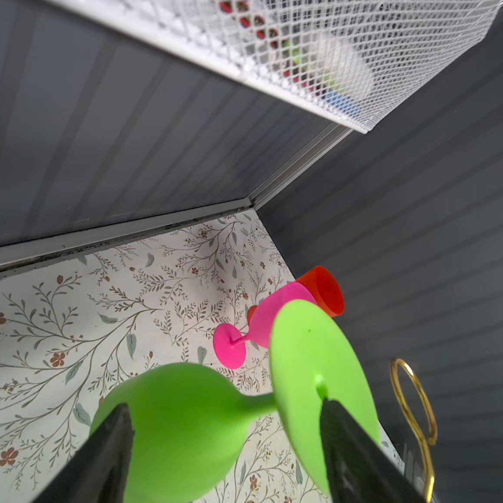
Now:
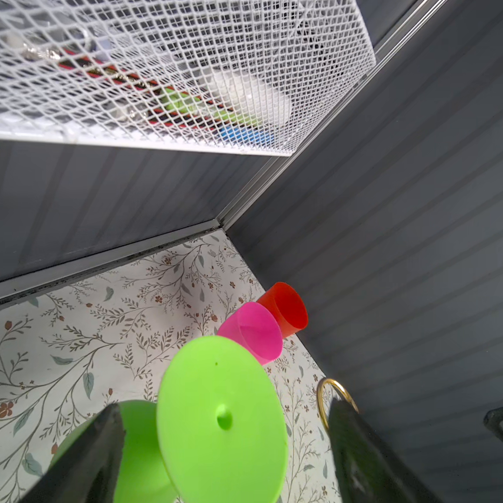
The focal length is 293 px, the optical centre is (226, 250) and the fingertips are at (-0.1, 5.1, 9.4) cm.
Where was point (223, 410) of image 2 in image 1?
[320, 380]
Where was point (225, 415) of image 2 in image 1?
[321, 386]
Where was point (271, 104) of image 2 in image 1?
[360, 76]
